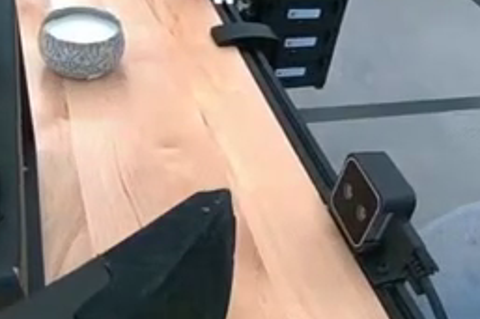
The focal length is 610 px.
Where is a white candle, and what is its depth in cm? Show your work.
Position in the image: (83, 28)
Endpoints: (45, 27), (116, 27)
Apparent size = 116 − 45 = 71 px
Real size ≈ 5.2 cm
Distance = focal length × real size ÷ apparent size = 610 × 5.2 ÷ 71 = 44.7 cm
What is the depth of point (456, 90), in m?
2.371
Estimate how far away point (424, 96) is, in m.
2.282
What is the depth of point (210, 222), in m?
0.086
